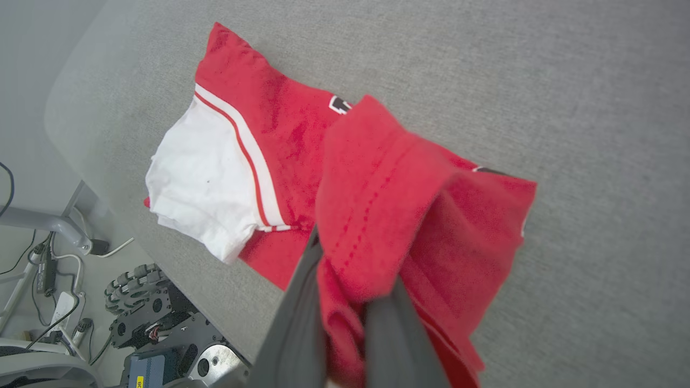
Pixel [165, 141] and the garment at pixel [302, 140] are 0.137 metres apart.
The z-distance from the camera to the garment at pixel [302, 140] is 0.192 metres.
Looking at pixel [54, 186] and pixel [379, 17], the one further back is pixel [54, 186].
